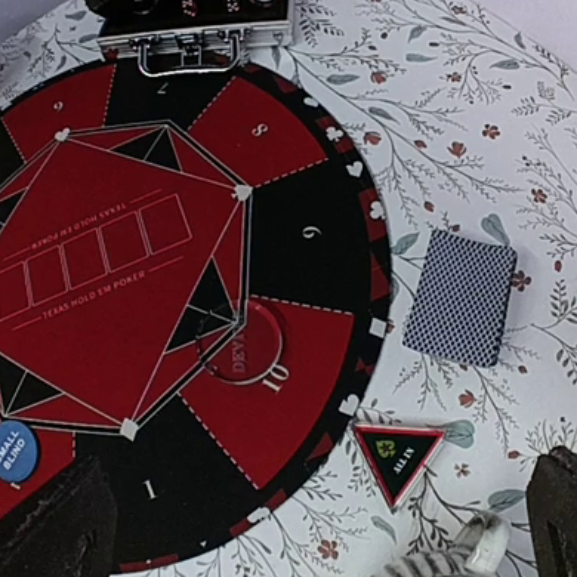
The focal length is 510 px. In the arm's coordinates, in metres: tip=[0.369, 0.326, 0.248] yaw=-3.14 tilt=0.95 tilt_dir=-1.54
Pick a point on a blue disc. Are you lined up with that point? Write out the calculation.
Blue disc: at (11, 446)
Where the gripper would land if lowered vertically: (334, 485)
Offset right in the picture ≈ -0.240 m
Offset up in the picture ≈ 0.010 m
Picture right, in the arm's axes = (cos(yaw), sin(yaw)) = (cos(-3.14), sin(-3.14)) = (-1.000, -0.002)
Picture up, in the arm's axes = (-sin(yaw), cos(yaw)) = (0.002, -1.000)
Move = offset right * picture right + offset up * picture up = -0.240 * (-1.000, -0.002) + 0.010 * (0.002, -1.000) = (0.240, -0.010) m
Goal = tip + move = (0.369, 0.326) + (0.240, -0.010) = (0.609, 0.316) m
Length of the move = sqrt(0.240^2 + (-0.010)^2) = 0.240 m
Lined up (within 0.02 m)? 0.240 >= 0.02, so no
